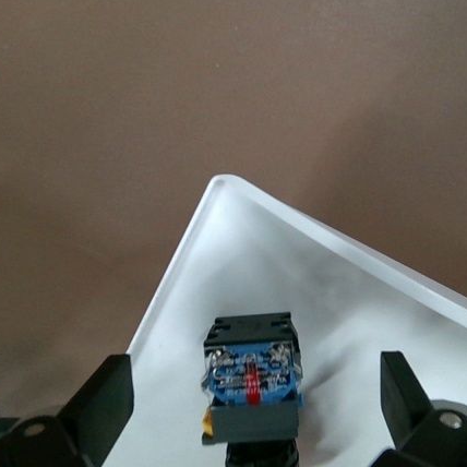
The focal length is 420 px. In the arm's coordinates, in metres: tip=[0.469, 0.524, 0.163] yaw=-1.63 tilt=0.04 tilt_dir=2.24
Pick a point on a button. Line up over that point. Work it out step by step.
Button: at (250, 380)
Where the gripper would land: (256, 360)
Gap right in the picture ≈ -0.001 m
Gap up in the picture ≈ -0.001 m
Picture right, in the arm's axes = (cos(yaw), sin(yaw)) = (cos(-1.63), sin(-1.63)) = (-0.059, -0.998)
Picture up, in the arm's axes = (-sin(yaw), cos(yaw)) = (0.998, -0.059)
Move = gap right × picture right + gap up × picture up = -0.001 × (-0.059, -0.998) + (-0.001) × (0.998, -0.059) = (-0.001, 0.001) m
Target = tip + move = (0.469, 0.524) + (-0.001, 0.001) = (0.468, 0.525) m
Distance to move = √((-0.001)² + 0.001²) = 0.001 m
Lined up before moving (within 0.02 m)? 0.001 < 0.02, so yes
